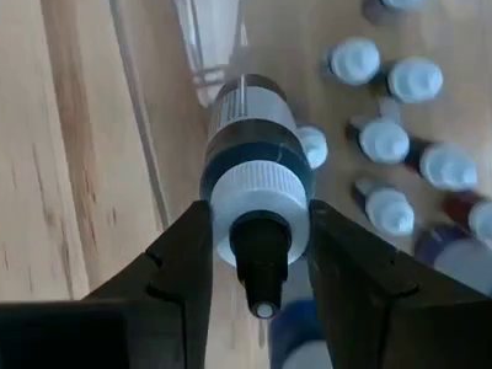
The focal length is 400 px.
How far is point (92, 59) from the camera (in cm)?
20.9
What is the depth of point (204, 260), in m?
0.081
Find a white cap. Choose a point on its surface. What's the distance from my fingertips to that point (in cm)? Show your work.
Where the fingertips would meet: at (263, 217), depth ≈ 10.9 cm
White cap: at (416, 79), depth ≈ 16.1 cm
Ahead = object depth − fingertip depth = 16.1 − 10.9 = 5.2 cm
Right of the fingertips ≈ 6.7 cm
Down from the fingertips ≈ -4.7 cm
Total distance = √(ahead² + right² + down²) = √(5.2² + 6.7² + (-4.7)²) = 9.7 cm
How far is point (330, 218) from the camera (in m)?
0.092
